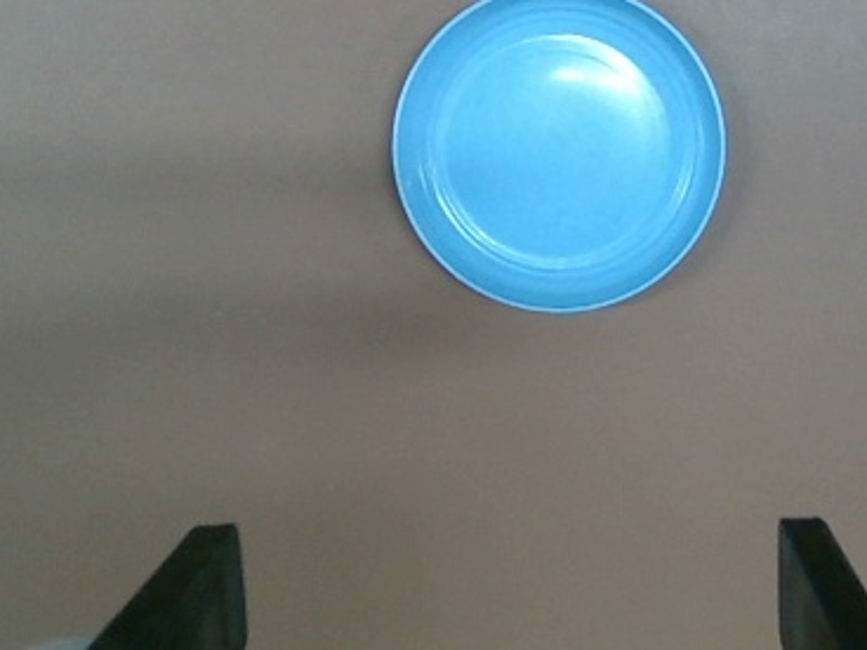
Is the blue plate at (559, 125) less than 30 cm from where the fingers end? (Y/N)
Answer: N
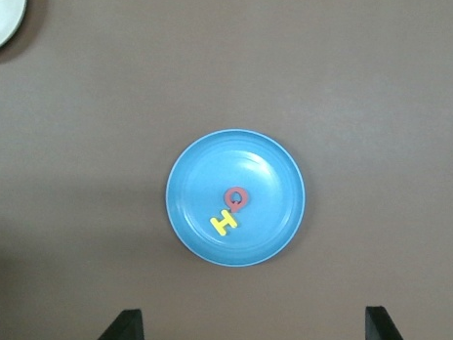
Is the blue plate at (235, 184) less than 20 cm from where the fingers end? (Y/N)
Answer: N
